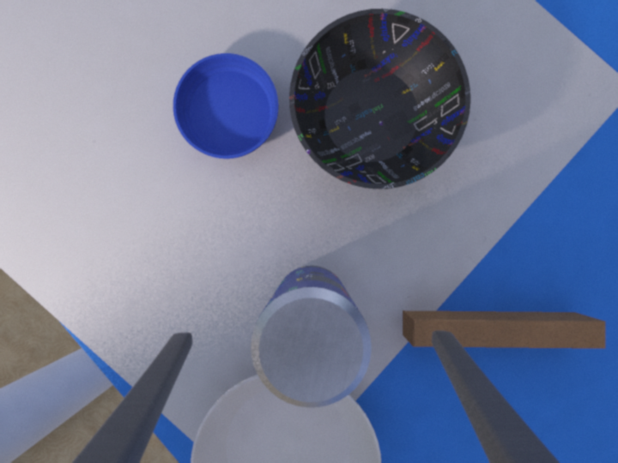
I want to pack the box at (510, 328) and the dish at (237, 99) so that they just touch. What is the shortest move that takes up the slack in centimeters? 16.1 centimetres.
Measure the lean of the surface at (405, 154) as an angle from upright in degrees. 41°.
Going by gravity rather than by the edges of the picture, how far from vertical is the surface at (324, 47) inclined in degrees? 22°.
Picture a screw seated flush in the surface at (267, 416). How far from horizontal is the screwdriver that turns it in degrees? 90°.
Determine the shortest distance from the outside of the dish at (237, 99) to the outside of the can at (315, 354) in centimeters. 9.0 centimetres.
